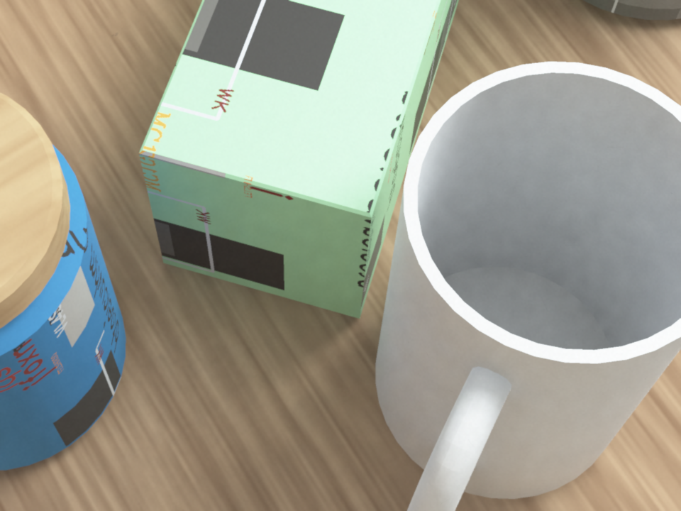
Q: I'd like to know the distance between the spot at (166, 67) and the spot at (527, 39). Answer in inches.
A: 4.9 in
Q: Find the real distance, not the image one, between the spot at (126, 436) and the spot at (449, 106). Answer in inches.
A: 5.9 in
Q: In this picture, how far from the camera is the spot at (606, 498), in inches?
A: 14.9 in
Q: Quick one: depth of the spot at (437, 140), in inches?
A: 11.9 in
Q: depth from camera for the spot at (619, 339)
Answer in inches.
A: 15.1 in
